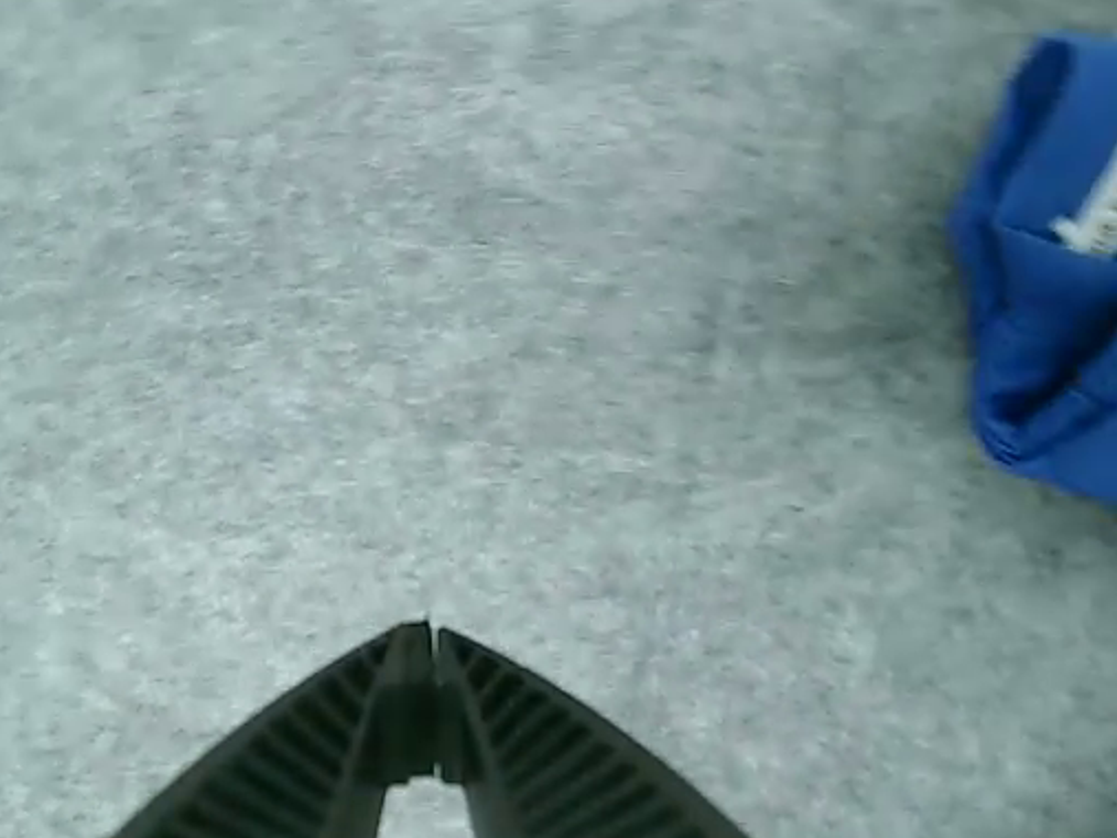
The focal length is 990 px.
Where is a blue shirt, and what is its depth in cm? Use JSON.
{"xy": [1076, 347], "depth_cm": 21.3}
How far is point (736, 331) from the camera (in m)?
0.250
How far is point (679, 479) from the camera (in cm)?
25.6
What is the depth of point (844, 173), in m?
0.242
